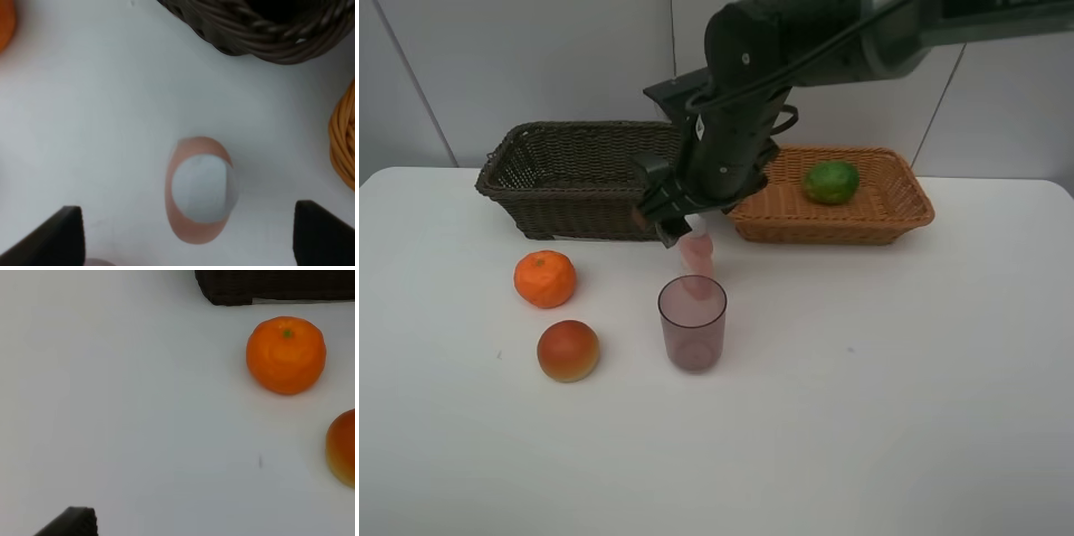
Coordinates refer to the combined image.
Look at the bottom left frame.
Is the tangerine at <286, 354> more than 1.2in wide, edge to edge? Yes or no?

Yes.

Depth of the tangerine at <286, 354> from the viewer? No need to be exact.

16in.

